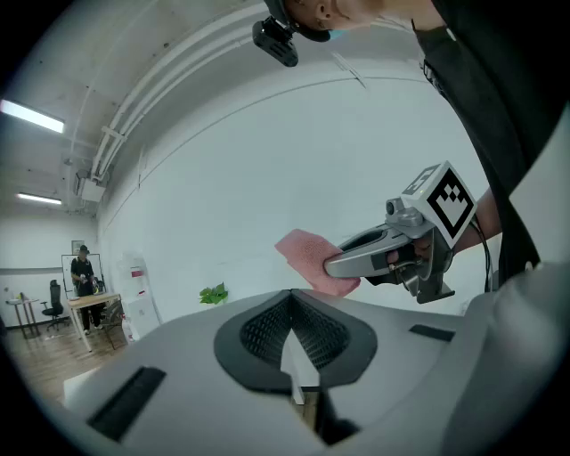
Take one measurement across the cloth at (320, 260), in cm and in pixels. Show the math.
Physical size ≈ 5.9 cm
Edges: (304, 277), (335, 247)
Size in the image = √((335 - 304)² + (277 - 247)²) = 43 px
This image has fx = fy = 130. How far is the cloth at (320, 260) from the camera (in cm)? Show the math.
Distance from the camera = focal length · physical size / size in the image = 130 · 5.9 / 43 = 17.8 cm
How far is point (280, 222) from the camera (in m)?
0.708
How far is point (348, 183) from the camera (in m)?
0.649
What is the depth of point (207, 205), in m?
0.822
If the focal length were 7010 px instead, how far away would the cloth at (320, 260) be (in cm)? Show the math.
Distance from the camera = focal length · physical size / size in the image = 7010 · 5.9 / 43 = 961.8 cm
